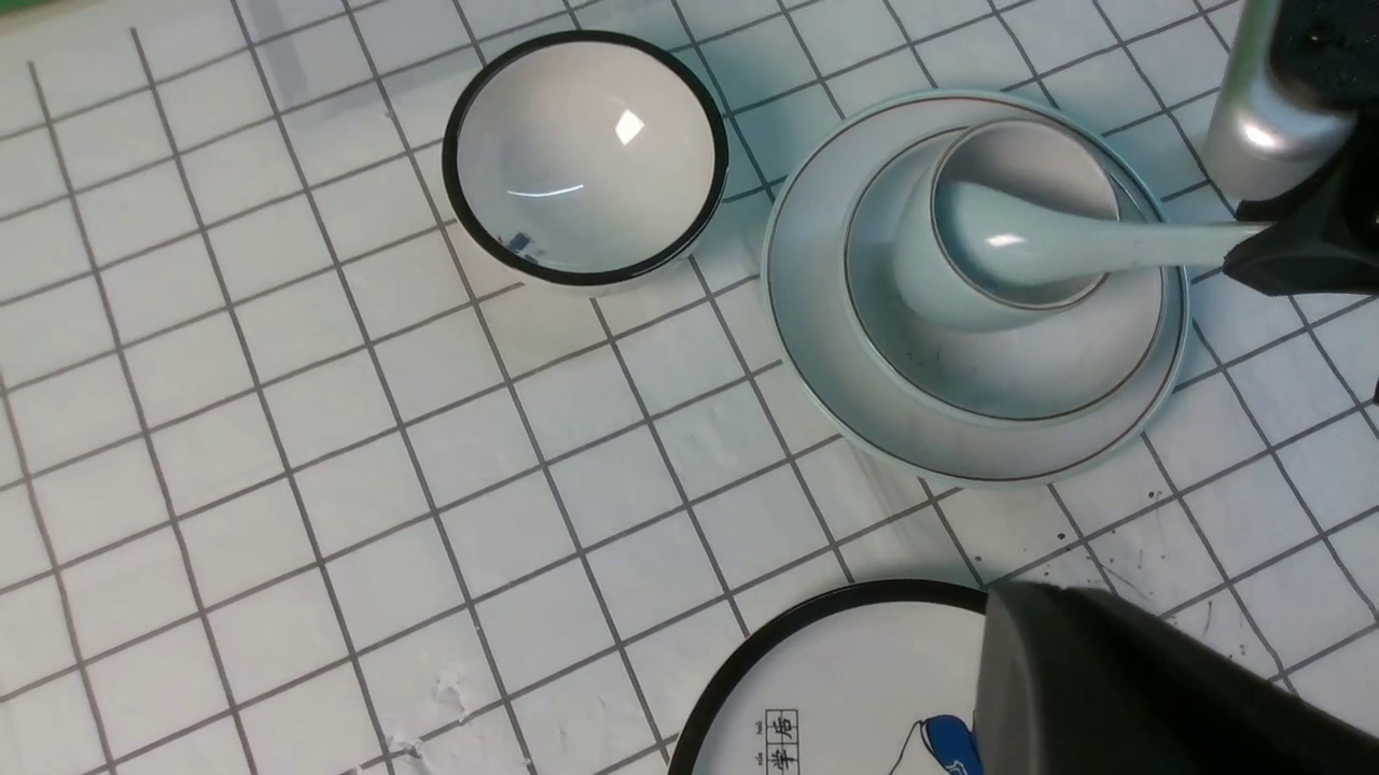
**Would it be wrong to say the part of the plate at pixel (x=974, y=455) is in the left half of the picture?**
yes

**Nudging the plate at pixel (x=974, y=455) so it sits further from the image's vertical centre line means moving it which way, left or right?**
right

